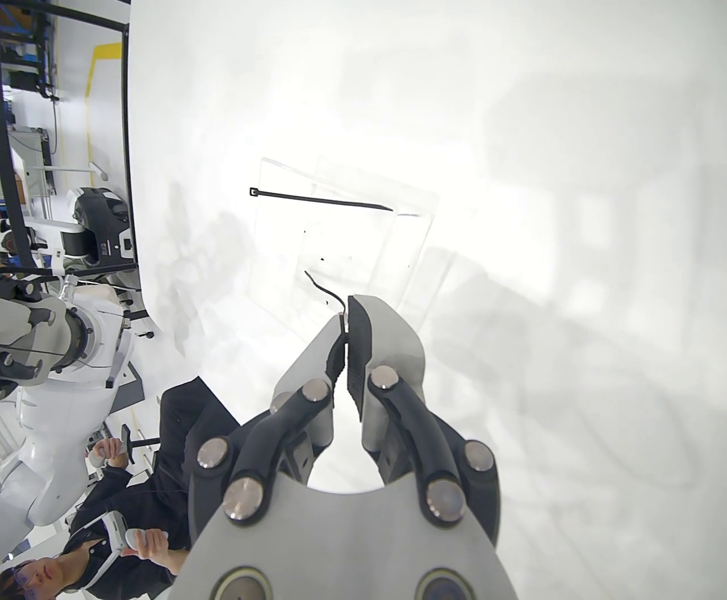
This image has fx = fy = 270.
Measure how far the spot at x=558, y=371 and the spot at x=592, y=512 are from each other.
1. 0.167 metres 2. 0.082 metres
2
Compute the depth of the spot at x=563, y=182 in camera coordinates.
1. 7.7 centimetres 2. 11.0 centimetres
2
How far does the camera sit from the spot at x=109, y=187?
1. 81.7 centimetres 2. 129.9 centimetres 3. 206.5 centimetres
3
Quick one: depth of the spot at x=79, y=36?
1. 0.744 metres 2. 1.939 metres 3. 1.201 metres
2
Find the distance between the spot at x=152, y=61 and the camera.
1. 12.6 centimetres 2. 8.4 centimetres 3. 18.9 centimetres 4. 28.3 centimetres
4
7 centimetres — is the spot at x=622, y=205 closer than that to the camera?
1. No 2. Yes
1
